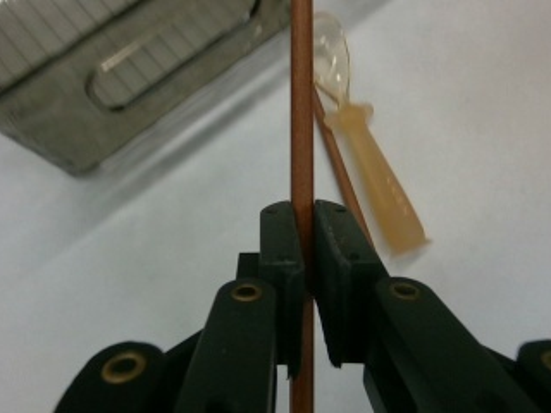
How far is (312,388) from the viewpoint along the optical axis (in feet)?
0.304

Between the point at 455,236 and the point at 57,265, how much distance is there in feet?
0.637

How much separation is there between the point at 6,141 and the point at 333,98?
0.170m

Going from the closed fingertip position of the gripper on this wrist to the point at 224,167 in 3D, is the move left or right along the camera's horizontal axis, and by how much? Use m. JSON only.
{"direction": "left", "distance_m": 0.034}

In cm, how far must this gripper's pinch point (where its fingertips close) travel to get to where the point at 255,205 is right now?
7.6

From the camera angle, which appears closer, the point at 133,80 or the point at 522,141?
the point at 133,80

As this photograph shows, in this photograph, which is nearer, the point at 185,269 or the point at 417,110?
the point at 185,269

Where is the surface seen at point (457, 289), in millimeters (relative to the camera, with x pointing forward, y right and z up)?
(183, 89, -41)

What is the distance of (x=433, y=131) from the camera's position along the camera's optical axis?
201 millimetres

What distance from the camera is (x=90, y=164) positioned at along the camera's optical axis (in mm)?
178

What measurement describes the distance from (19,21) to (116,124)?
0.321ft

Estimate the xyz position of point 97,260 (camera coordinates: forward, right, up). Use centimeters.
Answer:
(17.6, -8.4, -2.6)

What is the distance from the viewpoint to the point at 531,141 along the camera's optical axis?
20.4 cm

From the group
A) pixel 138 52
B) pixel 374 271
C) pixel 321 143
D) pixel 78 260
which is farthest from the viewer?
pixel 321 143

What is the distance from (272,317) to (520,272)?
175 millimetres

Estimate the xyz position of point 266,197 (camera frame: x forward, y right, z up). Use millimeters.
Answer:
(188, -5, 5)

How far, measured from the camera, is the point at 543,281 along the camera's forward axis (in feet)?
0.611

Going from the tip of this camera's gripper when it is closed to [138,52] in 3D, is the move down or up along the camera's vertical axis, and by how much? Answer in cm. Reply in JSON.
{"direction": "up", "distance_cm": 6.6}

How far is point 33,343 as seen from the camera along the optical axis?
165 mm

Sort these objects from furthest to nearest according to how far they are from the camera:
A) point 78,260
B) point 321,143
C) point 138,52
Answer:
point 321,143 → point 78,260 → point 138,52

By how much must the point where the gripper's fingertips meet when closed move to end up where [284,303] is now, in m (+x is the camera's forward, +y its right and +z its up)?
(-0.039, -0.007, -0.012)

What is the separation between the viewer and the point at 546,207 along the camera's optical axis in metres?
0.195

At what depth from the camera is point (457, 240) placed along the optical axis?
7.42 inches

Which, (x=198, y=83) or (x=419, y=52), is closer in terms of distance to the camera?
(x=198, y=83)

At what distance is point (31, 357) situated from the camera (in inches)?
6.46

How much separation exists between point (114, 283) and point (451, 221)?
16.9 cm

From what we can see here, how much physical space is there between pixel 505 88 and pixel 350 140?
9.7 centimetres
